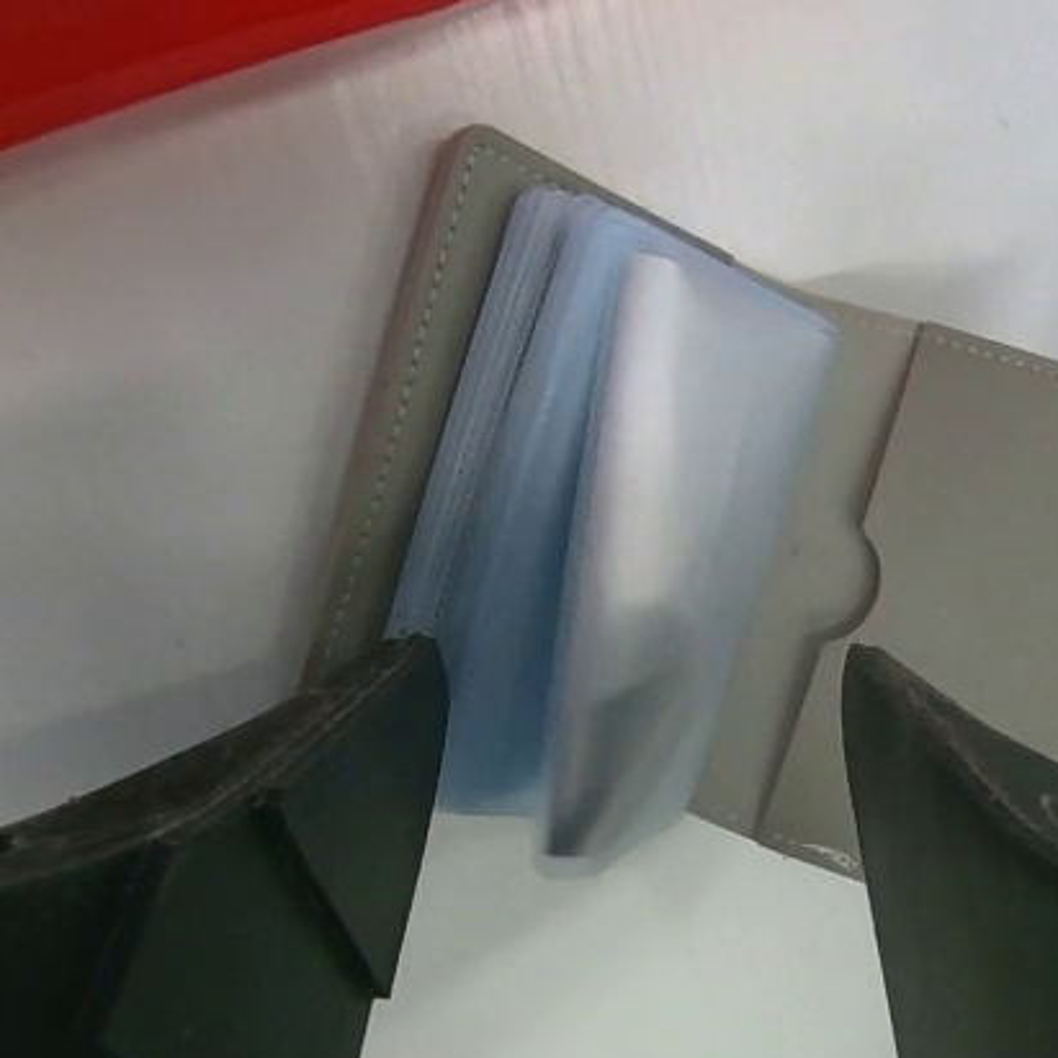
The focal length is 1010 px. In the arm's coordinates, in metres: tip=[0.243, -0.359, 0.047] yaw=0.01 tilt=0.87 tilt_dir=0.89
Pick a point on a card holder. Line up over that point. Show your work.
Card holder: pixel (994, 508)
Where the gripper would land: (622, 650)
Offset right in the image ≈ 0.071 m
Offset up in the image ≈ 0.015 m
Image right, in the arm's axes = (cos(yaw), sin(yaw)) = (cos(0.01), sin(0.01)) = (1.000, 0.010)
Image up, in the arm's axes = (-sin(yaw), cos(yaw)) = (-0.010, 1.000)
Move = offset right × image right + offset up × image up = 0.071 × (1.000, 0.010) + 0.015 × (-0.010, 1.000) = (0.071, 0.016) m
Target = tip + move = (0.243, -0.359) + (0.071, 0.016) = (0.314, -0.343) m
Length of the move = √(0.071² + 0.016²) = 0.073 m
Lined up before the move (within 0.02 m)? 0.073 ≥ 0.02, so no
